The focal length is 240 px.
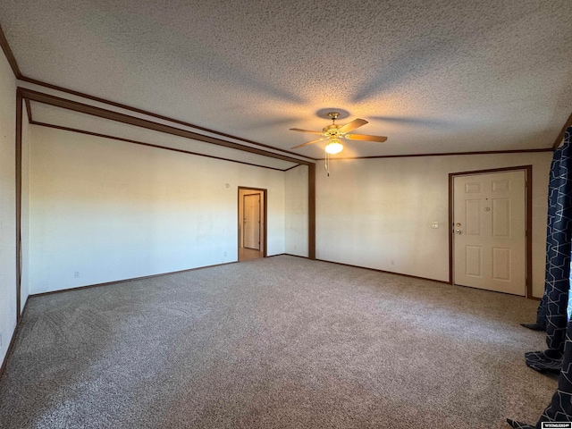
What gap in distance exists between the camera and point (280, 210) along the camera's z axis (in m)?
7.49

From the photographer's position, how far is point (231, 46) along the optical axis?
1.82 m

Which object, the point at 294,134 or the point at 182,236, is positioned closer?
the point at 294,134

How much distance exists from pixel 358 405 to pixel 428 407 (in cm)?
49

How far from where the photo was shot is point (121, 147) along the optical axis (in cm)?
448

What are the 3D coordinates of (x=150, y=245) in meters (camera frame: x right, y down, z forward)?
(-2.72, 0.62, 4.85)

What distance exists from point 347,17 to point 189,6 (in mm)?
978

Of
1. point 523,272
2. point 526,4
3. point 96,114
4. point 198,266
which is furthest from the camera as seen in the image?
point 198,266

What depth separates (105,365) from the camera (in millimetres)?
2105

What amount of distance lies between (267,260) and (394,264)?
10.4 ft

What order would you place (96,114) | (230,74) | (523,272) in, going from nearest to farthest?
(230,74) → (96,114) → (523,272)

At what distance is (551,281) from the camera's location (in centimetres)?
234

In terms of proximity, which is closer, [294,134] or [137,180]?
[294,134]

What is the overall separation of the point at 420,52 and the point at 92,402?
346cm

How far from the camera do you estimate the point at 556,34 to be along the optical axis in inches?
60.6

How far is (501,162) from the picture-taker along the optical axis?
4.04 meters

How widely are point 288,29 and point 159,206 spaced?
14.3 ft

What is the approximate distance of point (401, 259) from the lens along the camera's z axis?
16.7ft

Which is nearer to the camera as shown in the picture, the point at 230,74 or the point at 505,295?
the point at 230,74

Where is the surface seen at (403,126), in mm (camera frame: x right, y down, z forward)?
(1614, -1209, 3318)

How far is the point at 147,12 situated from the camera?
1539mm

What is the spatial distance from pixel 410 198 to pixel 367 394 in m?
4.09

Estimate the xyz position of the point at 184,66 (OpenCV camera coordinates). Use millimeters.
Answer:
(-885, -1290, 2107)
